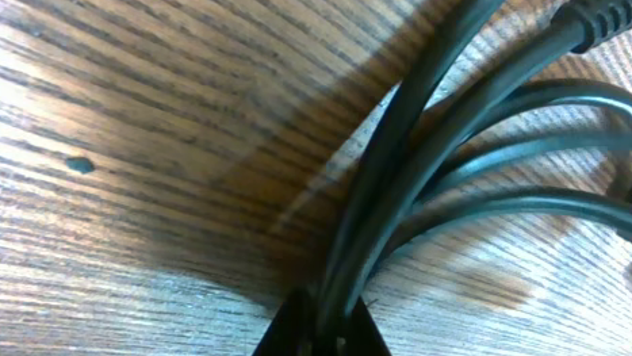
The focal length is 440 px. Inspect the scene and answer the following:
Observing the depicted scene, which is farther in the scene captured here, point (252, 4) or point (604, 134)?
point (604, 134)

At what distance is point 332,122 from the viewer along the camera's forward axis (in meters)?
0.08

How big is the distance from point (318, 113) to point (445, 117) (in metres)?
0.03

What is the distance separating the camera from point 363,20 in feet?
0.22

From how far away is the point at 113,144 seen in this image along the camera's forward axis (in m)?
0.06

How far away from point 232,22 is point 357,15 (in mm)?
20

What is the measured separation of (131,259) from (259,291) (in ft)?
0.09

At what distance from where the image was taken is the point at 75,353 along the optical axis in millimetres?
83

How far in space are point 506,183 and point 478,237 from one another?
0.02 meters

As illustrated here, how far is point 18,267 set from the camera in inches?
2.69

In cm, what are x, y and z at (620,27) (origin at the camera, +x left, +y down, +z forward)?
(-6.0, -2.9, 8.3)

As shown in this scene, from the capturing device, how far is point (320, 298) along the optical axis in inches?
3.41

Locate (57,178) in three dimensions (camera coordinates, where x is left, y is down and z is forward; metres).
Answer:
(0.037, 0.000, 0.063)

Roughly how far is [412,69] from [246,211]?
38 mm

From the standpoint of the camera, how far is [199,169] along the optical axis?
0.07 metres

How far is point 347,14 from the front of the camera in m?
0.07

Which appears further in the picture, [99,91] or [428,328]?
[428,328]

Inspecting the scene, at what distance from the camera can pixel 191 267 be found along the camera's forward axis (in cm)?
8.2

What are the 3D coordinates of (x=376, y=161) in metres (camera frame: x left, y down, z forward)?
(-0.011, -0.003, 0.081)

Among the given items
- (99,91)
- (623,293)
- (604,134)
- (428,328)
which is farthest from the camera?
(623,293)

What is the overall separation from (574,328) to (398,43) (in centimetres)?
17.1

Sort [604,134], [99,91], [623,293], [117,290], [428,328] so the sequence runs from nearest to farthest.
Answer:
1. [99,91]
2. [117,290]
3. [604,134]
4. [428,328]
5. [623,293]
